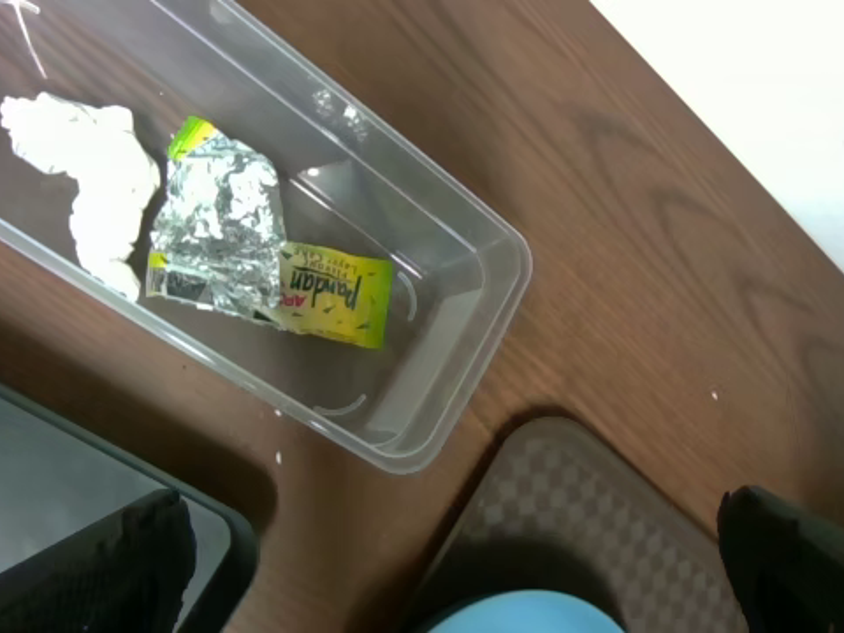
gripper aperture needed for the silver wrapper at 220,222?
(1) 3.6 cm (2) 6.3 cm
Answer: 2
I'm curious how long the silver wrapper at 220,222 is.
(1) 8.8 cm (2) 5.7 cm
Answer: 1
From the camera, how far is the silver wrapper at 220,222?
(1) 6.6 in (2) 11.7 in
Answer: 2
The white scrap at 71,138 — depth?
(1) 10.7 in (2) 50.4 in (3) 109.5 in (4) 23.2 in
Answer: 1
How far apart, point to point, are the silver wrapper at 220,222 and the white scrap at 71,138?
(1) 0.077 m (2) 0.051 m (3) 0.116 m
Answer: 1
